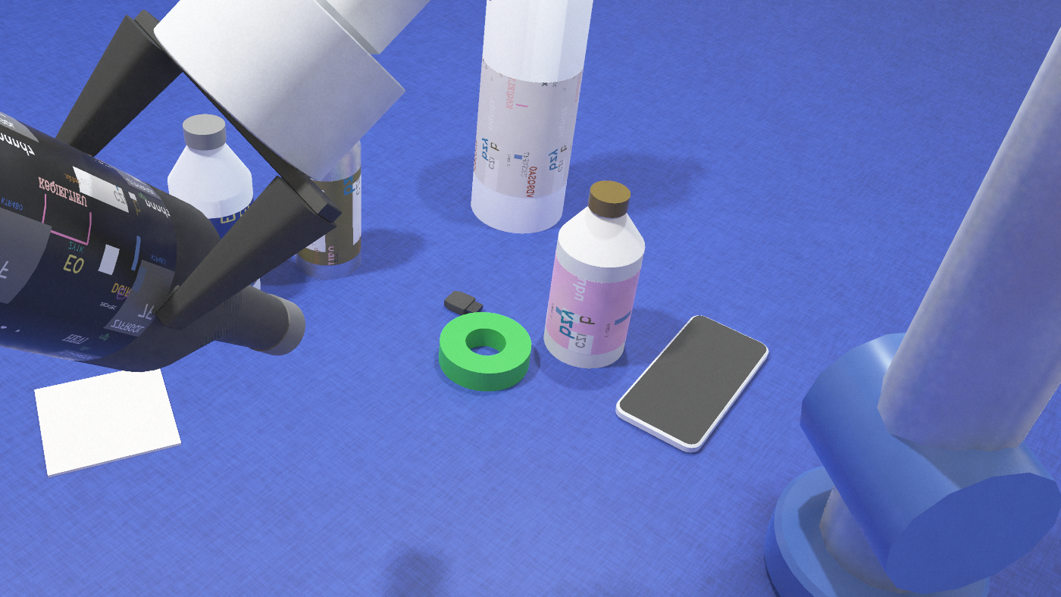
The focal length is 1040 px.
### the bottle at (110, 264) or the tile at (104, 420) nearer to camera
The bottle is in front.

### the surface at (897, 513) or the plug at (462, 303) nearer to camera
The surface at (897, 513) is in front.

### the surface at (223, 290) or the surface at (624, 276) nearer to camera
The surface at (223, 290) is in front.

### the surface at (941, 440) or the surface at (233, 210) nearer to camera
The surface at (941, 440) is in front.

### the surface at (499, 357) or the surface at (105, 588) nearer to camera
The surface at (105, 588) is in front.

